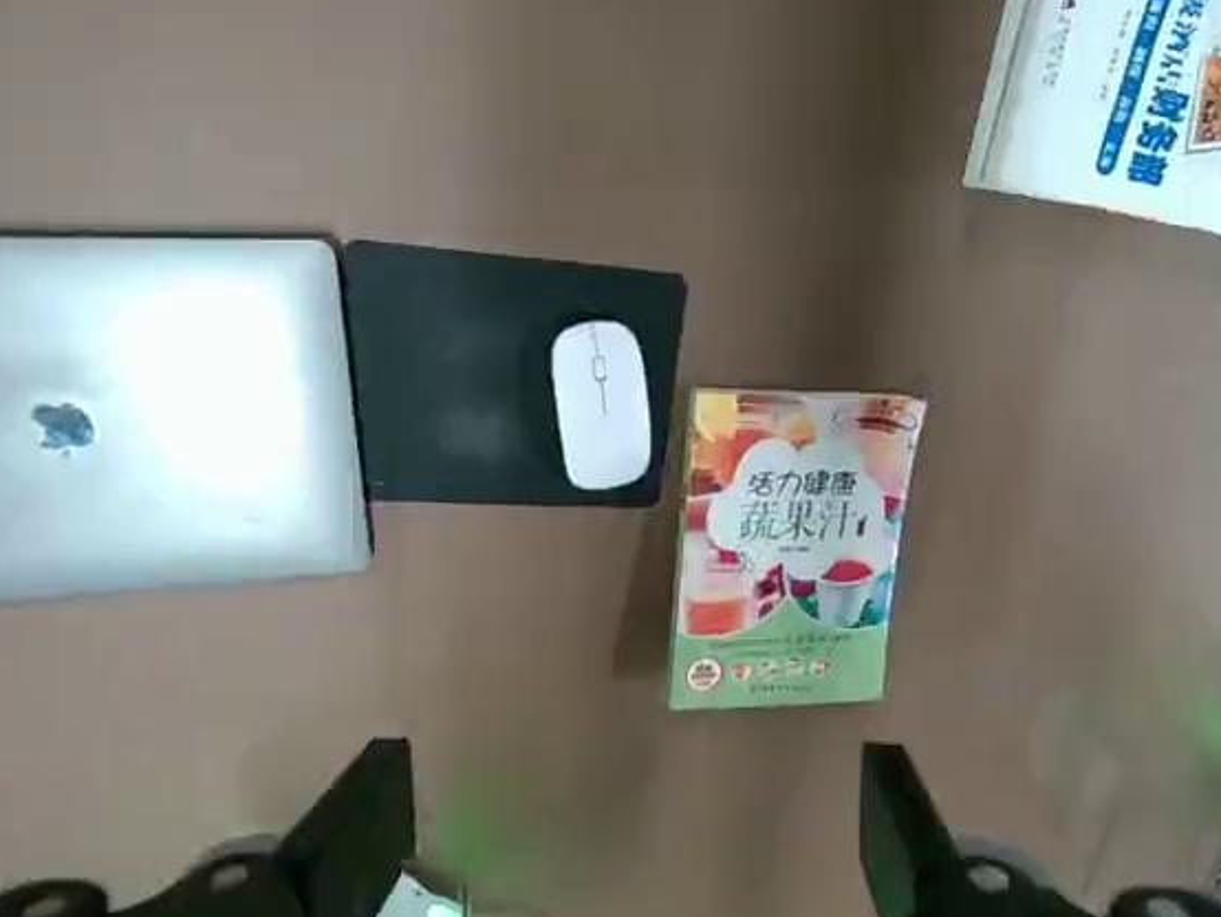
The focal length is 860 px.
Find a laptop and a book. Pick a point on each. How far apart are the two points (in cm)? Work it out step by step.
Laptop: at (166, 417), depth ≈ 49.4 cm
Book: at (794, 472), depth ≈ 61.3 cm
Difference in the image plane ≈ 38.1 cm
Depth difference = 61.3 − 49.4 = 11.9 cm
Distance = √(difference in the image plane² + depth difference²) = √(38.1² + 11.9²) = 39.9 cm
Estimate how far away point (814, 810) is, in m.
0.772
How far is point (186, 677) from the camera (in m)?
0.568
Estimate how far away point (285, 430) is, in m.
0.515
